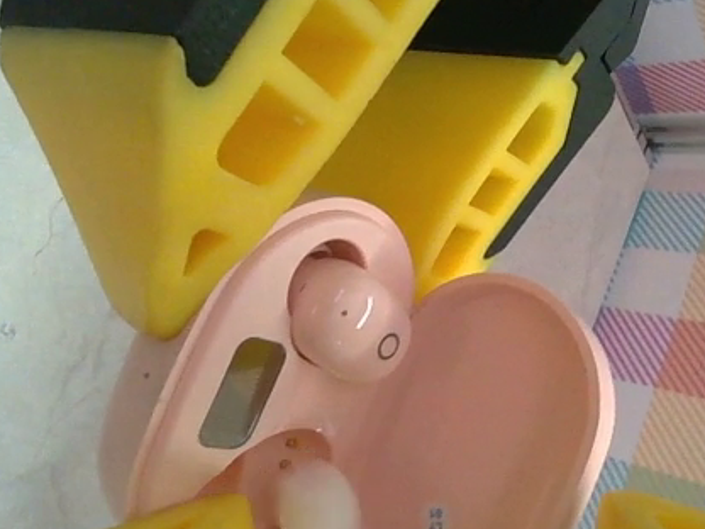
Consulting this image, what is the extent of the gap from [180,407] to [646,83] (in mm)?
864

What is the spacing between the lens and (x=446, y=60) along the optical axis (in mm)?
113

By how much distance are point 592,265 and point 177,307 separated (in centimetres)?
71.1

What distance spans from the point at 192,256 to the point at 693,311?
0.755m

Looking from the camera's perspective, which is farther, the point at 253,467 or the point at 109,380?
the point at 109,380

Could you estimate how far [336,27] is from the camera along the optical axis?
0.247 ft

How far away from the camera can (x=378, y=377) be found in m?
0.098

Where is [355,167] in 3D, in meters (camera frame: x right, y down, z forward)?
(0.001, -0.017, 0.119)

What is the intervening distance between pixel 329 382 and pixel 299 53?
0.048 meters

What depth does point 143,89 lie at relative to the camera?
0.066m

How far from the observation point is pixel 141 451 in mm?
84

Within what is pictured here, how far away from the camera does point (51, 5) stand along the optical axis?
0.074 meters

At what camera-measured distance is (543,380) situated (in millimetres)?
97

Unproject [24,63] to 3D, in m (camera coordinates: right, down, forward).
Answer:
(-0.037, -0.023, 0.079)

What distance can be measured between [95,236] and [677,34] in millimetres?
796

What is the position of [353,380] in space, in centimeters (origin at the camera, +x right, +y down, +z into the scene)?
(0.0, 1.7, 9.8)

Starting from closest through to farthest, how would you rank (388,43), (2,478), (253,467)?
1. (388,43)
2. (253,467)
3. (2,478)

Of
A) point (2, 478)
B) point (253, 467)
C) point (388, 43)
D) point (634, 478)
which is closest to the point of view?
point (388, 43)

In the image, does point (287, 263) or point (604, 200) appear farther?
point (604, 200)

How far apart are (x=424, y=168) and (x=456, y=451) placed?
0.046 meters

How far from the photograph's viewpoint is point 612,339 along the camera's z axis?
2.480ft

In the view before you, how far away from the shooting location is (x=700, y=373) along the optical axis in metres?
0.675

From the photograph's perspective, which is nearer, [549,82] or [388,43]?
[388,43]
